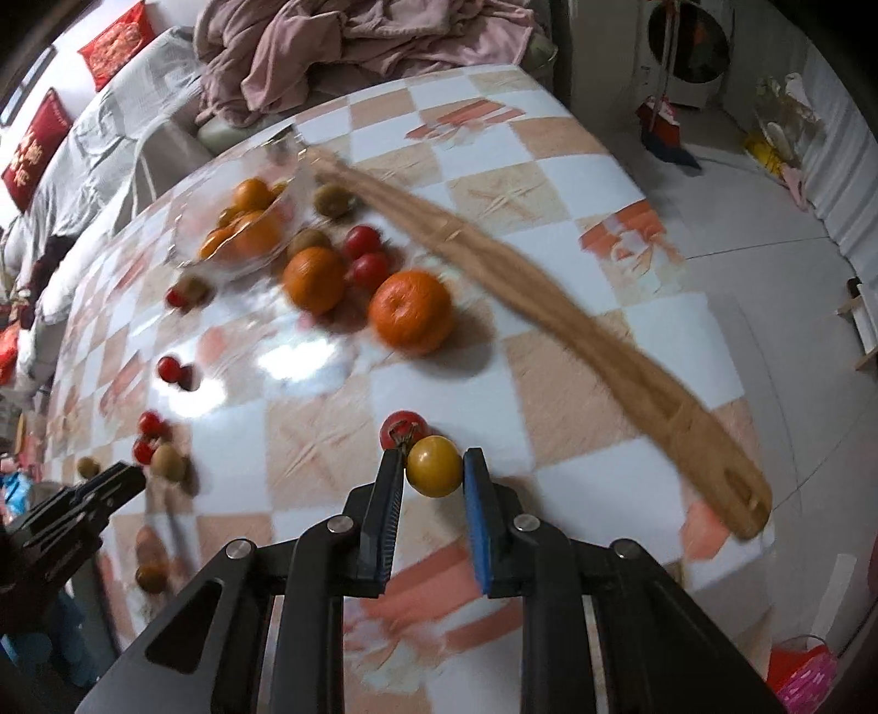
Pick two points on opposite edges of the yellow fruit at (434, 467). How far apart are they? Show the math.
Physical size ≈ 2.2 cm
Edges: (434, 435), (434, 497)
Apparent size = 497 - 435 = 62 px
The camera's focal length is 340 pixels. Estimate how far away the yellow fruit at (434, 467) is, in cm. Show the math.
Depth = focal length · physical size / apparent size = 340 · 2.2 / 62 = 12.1 cm
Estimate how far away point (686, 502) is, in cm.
11.4
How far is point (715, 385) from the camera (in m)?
0.127
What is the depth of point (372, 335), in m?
0.176
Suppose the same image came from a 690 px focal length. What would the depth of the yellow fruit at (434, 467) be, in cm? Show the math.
Depth = focal length · physical size / apparent size = 690 · 2.2 / 62 = 24.5 cm
